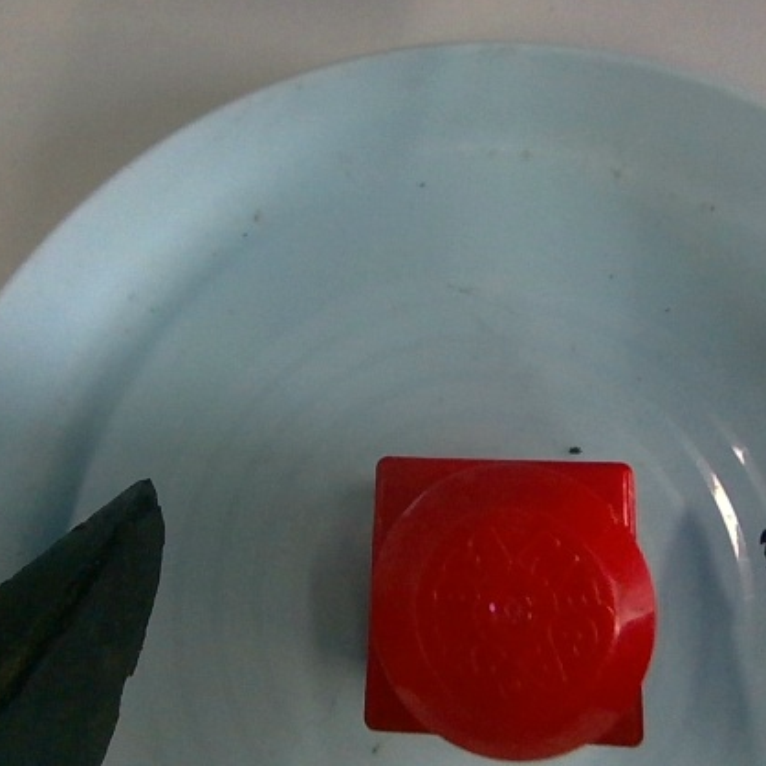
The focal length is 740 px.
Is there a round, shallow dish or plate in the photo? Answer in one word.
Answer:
Yes
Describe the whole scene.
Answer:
A glossy red block with a square base and a raised round top sits on a pale blue round plate. The plate has a few small dark specks and rests on a light greyish surface. A dark, pointed gripper finger reaches in from the lower left.
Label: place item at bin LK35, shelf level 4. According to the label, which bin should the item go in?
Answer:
Bin LK35
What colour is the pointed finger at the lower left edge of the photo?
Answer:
The pointed finger is very dark, nearly black.
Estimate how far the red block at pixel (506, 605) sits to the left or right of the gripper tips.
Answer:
0.2 cm right
